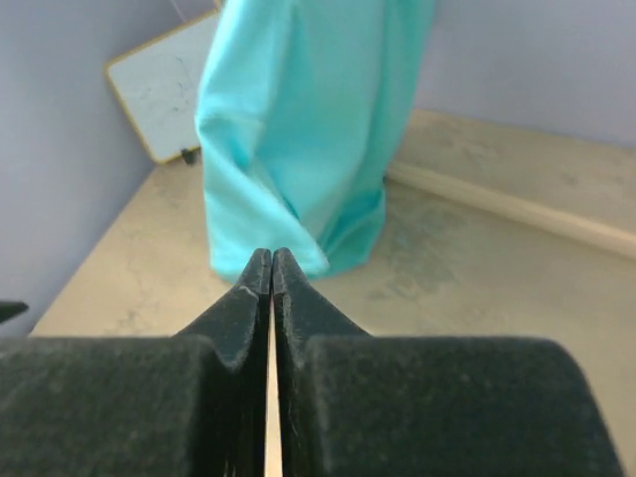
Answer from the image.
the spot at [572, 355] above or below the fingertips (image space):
below
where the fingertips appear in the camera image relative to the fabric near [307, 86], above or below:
below
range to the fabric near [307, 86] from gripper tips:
250 mm
